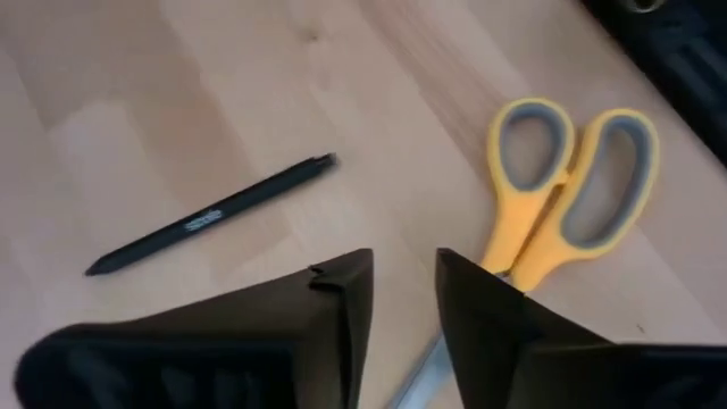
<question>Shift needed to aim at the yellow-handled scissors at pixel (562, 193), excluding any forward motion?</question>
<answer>Right 8.0 centimetres, up 0.4 centimetres.</answer>
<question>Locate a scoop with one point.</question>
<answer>Not in frame.</answer>
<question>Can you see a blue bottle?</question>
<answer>No.</answer>
